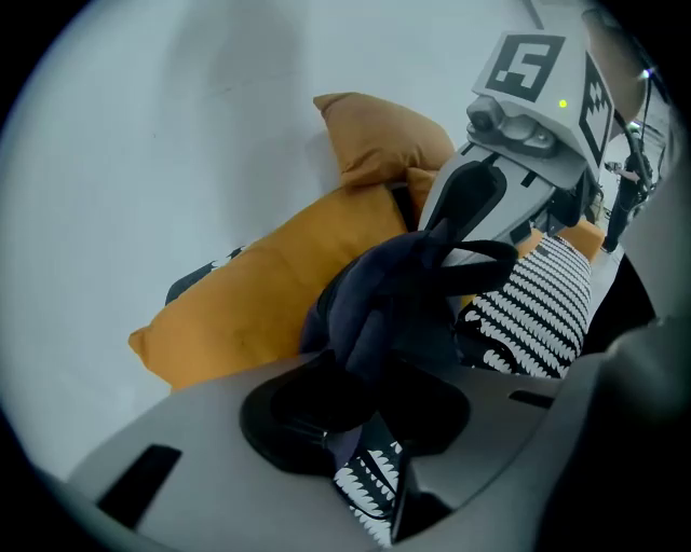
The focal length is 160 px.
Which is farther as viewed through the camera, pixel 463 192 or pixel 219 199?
pixel 219 199

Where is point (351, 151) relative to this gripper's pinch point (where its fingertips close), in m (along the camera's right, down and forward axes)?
(0.000, -0.234, 0.095)

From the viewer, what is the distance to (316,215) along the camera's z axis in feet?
0.719

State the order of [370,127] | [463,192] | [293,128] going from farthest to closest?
[293,128]
[370,127]
[463,192]

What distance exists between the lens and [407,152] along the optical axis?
0.682 ft

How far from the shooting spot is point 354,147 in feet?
0.659

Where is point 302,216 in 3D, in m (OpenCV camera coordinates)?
(-0.062, -0.083, 0.221)

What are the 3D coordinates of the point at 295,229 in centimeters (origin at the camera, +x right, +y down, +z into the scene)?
(-6.9, -6.2, 21.2)

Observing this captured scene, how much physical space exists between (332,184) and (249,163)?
16.3 cm

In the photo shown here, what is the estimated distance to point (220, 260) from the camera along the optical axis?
0.272 m

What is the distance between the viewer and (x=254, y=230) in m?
0.287

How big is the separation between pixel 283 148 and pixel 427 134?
0.849ft

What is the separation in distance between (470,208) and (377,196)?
0.480 feet

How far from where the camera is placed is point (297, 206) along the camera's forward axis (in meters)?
0.302

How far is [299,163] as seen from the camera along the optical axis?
26.5cm

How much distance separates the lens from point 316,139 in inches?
10.03

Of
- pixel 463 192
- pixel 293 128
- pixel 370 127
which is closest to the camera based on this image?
pixel 463 192

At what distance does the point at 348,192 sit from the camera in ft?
0.755

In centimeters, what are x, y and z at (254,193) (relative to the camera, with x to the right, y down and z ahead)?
(-16.9, -14.9, 25.8)

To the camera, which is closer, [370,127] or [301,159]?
[370,127]

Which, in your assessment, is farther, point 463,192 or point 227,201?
point 227,201

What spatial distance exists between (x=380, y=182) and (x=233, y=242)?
0.288 meters

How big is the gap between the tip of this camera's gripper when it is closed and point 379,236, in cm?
16.8

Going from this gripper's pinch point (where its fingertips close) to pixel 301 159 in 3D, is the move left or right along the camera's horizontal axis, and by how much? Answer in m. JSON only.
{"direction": "left", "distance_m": 0.091}

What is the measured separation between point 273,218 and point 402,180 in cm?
24.6

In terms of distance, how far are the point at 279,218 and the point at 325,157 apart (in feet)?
0.496
